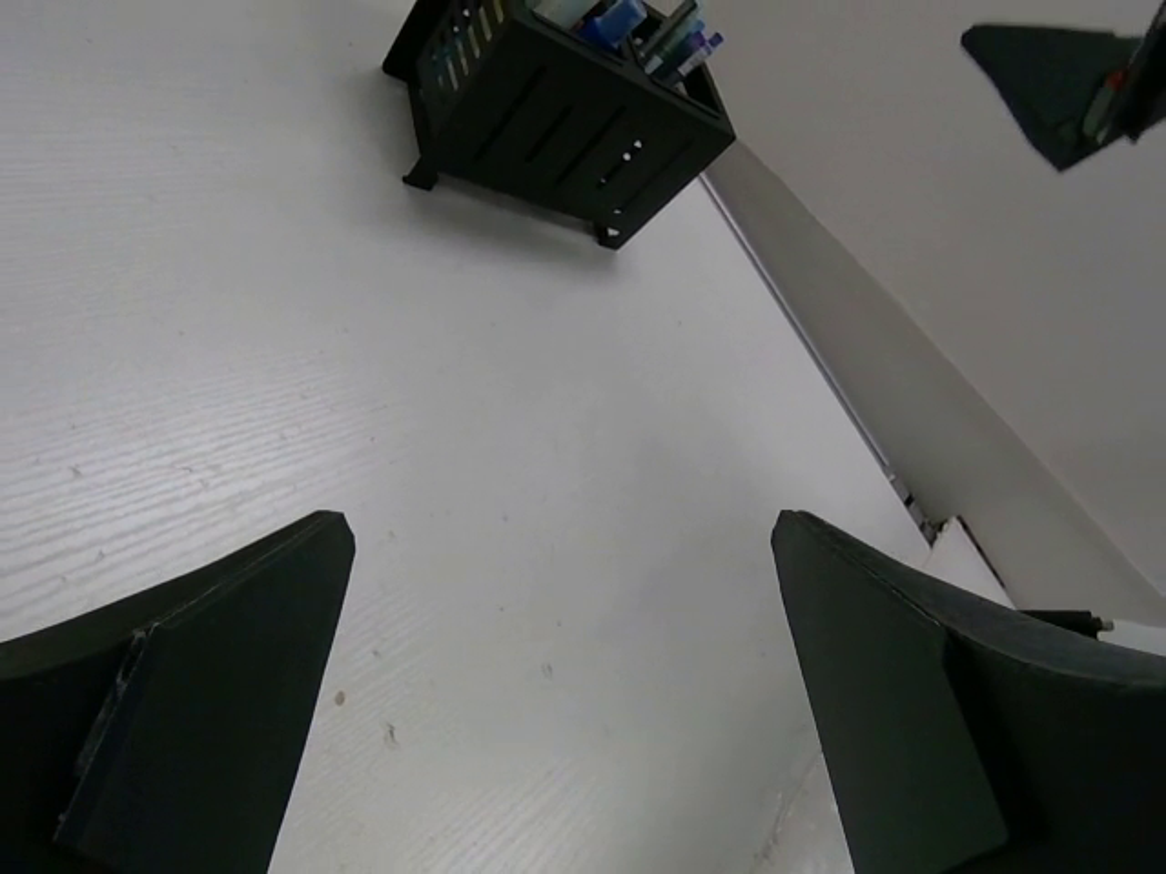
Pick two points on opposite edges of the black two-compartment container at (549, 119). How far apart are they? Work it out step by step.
Real size ≈ 23.1 cm
Edges: (385, 66), (704, 167)
Size in pixels = √((704 - 385)² + (167 - 66)²) = 335 px
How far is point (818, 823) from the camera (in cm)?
43.1
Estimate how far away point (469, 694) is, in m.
0.332
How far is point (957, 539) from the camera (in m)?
0.737
